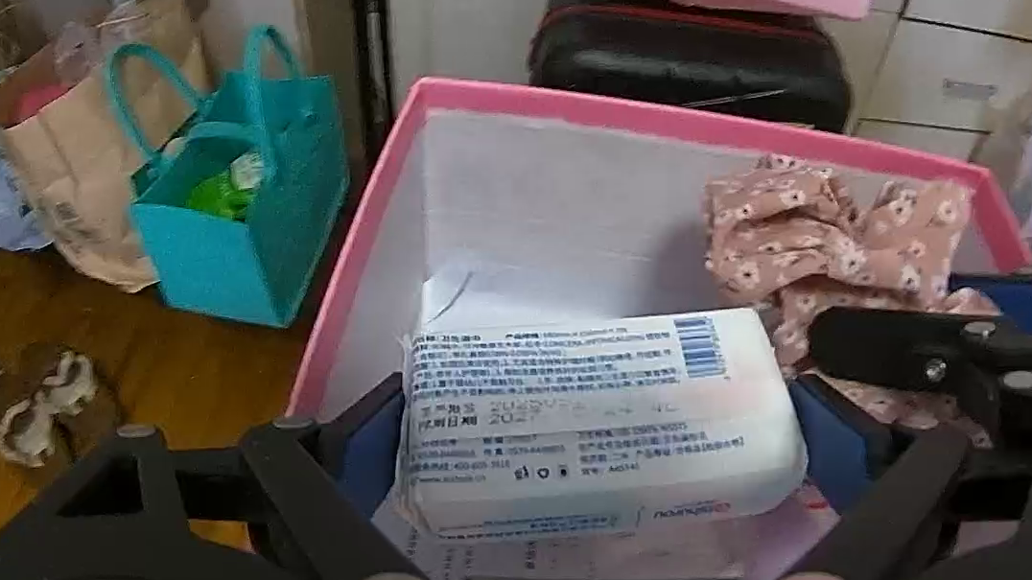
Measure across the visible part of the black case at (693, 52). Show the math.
Real span ~ 34.2 cm
Edge pixels: (538, 28), (845, 76)
Span in the image = sqrt((845 - 538)**2 + (76 - 28)**2) = 311 px
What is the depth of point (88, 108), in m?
0.684
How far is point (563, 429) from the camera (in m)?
0.125
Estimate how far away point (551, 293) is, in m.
0.281
